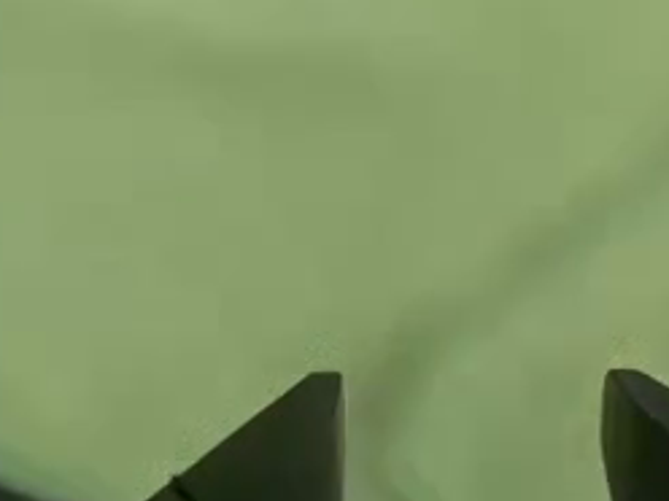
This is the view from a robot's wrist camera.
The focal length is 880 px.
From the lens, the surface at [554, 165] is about 179 millimeters away.
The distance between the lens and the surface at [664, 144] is 184 millimeters.
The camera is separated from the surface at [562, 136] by 179 millimeters.
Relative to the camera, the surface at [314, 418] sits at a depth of 90 millimeters.
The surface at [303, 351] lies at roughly 173 millimeters from the camera.
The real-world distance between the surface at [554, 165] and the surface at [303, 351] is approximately 64 millimeters.
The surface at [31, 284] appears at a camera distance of 161 millimeters.
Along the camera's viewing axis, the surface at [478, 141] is 175 millimeters out.
